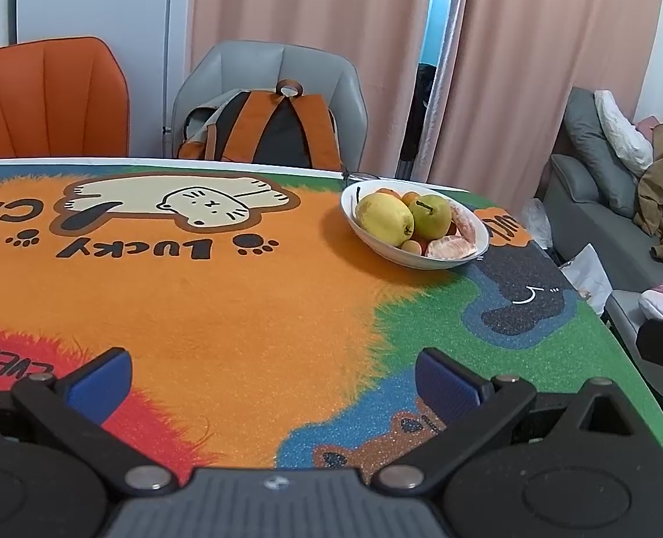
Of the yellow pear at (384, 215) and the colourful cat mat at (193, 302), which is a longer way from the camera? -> yellow pear
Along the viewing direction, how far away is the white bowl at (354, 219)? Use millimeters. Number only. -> 536
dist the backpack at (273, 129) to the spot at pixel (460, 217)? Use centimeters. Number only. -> 52.6
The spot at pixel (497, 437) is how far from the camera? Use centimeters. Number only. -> 7.8
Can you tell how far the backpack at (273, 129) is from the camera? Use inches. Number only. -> 35.8
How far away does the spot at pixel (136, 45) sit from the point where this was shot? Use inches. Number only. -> 39.8
